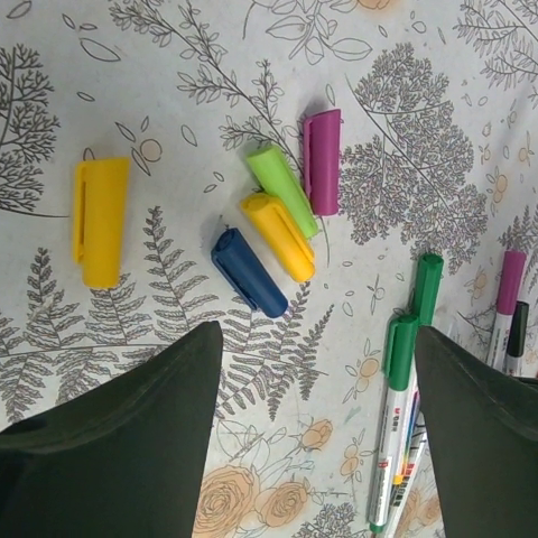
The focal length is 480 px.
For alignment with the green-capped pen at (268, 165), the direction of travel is left.
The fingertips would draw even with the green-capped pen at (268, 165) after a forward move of 6.0 cm.
